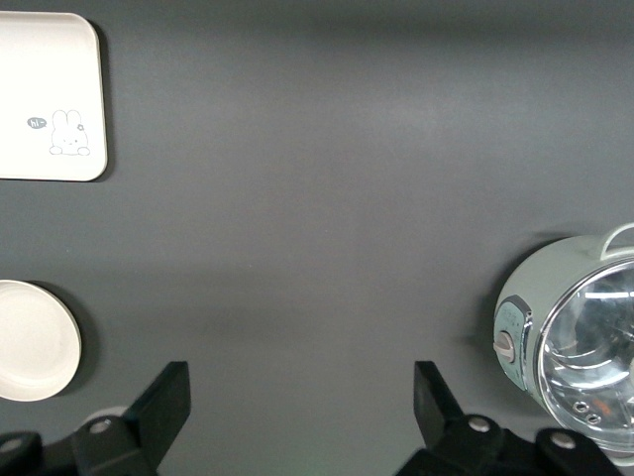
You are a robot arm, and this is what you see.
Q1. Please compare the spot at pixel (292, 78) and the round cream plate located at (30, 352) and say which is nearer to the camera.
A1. the spot at pixel (292, 78)

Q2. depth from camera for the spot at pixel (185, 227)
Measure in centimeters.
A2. roughly 56.8 centimeters

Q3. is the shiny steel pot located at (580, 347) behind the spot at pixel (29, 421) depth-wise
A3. nope

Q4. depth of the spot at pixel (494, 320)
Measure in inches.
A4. roughly 20.8 inches

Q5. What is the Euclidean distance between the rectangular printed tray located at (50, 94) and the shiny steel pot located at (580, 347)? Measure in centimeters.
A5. roughly 83.0 centimeters

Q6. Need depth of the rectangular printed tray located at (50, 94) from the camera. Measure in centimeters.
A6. roughly 53.4 centimeters

